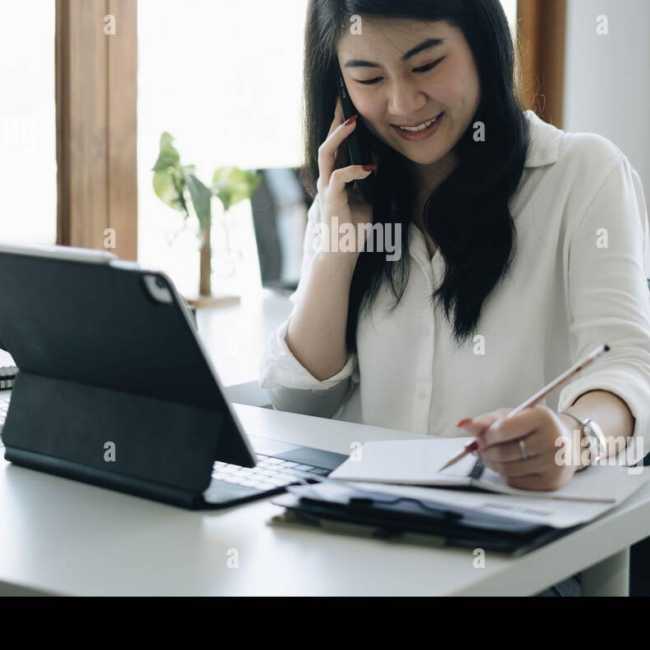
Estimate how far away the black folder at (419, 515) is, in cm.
85.9
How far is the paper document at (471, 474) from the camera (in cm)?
96.6
